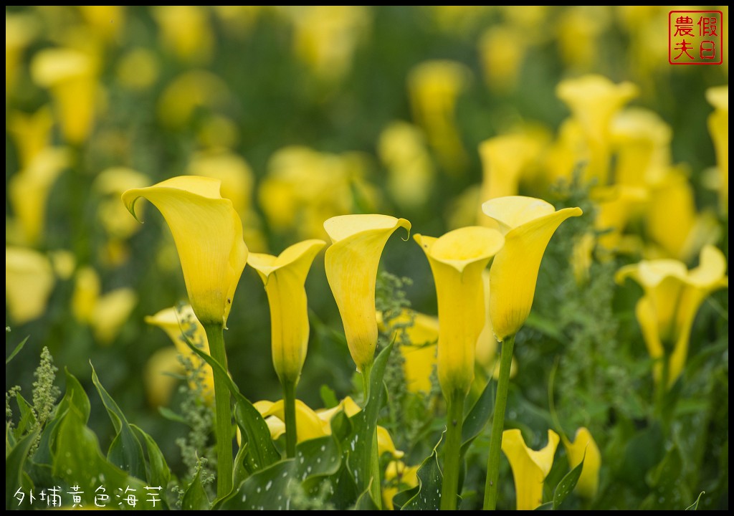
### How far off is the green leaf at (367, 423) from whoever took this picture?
79.9 cm

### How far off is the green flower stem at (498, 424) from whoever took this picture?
79.5 cm

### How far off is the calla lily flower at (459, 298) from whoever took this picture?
79.4 cm

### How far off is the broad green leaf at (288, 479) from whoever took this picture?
78.3 cm

